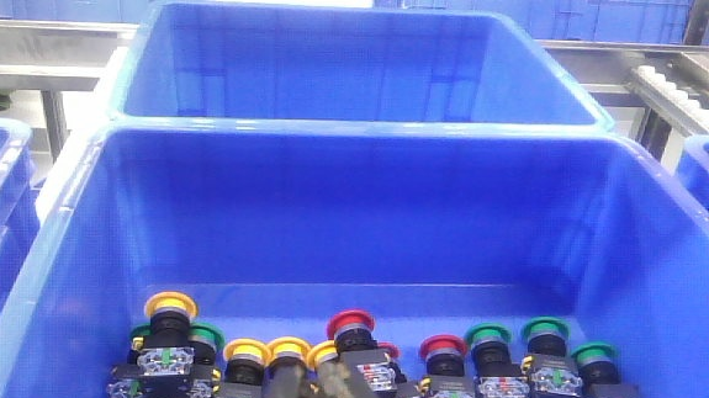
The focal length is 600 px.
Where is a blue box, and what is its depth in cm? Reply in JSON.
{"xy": [204, 60], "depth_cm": 75.4}
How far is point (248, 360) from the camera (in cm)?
45.8
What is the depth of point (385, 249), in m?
0.550
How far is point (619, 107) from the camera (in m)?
1.158
